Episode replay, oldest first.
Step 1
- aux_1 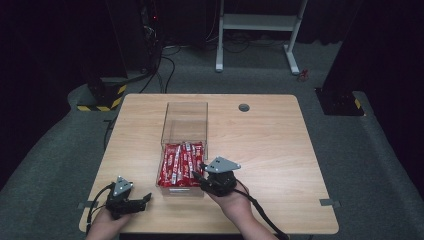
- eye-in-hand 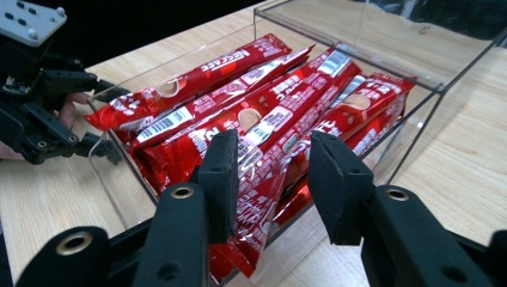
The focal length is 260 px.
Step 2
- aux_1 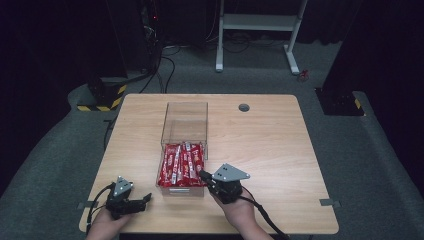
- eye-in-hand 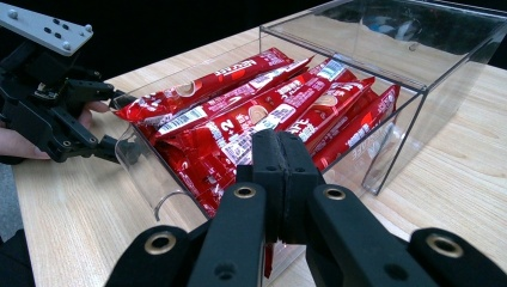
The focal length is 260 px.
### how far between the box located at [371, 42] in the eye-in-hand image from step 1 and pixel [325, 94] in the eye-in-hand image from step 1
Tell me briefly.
Estimated: 24.4cm.

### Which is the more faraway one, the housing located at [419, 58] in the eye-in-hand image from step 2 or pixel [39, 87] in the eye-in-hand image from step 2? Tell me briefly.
The more distant is the housing located at [419, 58] in the eye-in-hand image from step 2.

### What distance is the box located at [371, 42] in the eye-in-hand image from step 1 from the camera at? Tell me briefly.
It's about 34.2cm away.

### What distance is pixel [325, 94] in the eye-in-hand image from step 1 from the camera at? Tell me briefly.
I'd say 15.3cm.

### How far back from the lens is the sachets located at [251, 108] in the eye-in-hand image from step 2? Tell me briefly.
I'd say 15.9cm.

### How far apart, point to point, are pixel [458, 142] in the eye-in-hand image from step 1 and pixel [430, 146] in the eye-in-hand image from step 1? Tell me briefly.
About 3.0cm.

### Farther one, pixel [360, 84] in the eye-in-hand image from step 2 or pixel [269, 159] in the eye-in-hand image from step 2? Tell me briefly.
Looks like pixel [360, 84] in the eye-in-hand image from step 2.

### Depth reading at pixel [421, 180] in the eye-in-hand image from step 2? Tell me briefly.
It's roughly 24.4cm from the lens.

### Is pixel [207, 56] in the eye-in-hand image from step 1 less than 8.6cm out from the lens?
No

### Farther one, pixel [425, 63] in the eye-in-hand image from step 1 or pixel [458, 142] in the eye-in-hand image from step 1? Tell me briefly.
pixel [425, 63] in the eye-in-hand image from step 1

